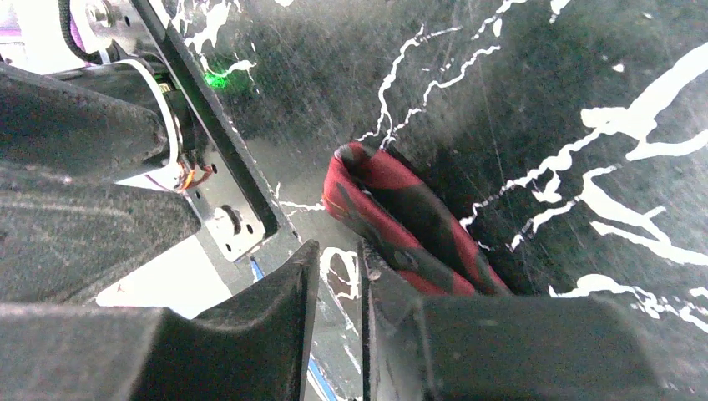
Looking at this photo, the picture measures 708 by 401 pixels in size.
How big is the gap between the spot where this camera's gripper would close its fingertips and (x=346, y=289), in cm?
3.5

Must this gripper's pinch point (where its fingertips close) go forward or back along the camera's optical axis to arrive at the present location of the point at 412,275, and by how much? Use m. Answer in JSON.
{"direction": "back", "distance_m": 0.026}

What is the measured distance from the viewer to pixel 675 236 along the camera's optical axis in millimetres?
81

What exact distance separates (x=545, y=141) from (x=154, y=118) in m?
0.113

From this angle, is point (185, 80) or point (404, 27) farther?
point (185, 80)

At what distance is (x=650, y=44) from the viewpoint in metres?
0.072

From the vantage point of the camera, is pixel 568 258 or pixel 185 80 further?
pixel 185 80

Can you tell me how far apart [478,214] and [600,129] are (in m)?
0.040

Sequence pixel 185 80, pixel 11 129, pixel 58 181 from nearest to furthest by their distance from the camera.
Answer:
pixel 58 181 < pixel 11 129 < pixel 185 80

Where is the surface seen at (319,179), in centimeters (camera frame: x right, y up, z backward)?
(-1.5, 1.1, -15.6)

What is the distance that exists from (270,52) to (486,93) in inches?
3.59

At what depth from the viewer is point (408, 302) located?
0.262 feet

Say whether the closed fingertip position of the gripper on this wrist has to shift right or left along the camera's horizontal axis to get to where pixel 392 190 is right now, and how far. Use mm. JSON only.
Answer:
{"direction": "right", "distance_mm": 21}

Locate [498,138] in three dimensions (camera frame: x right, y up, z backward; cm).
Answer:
(3.9, 1.8, -9.9)

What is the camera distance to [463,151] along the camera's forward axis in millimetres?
107

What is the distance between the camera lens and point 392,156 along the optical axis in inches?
4.95

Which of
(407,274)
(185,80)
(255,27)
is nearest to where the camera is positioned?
(407,274)

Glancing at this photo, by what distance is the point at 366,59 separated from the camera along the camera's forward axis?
117mm

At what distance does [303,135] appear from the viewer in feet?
0.501

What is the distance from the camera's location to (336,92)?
0.431ft

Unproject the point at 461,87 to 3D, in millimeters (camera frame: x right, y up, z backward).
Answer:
(30, 33, -101)

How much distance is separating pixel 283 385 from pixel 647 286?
93 millimetres

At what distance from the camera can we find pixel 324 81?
13.3 centimetres

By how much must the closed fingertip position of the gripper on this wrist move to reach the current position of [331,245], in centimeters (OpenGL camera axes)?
(-0.3, -0.1, -1.9)

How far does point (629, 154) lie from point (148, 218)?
0.356 feet
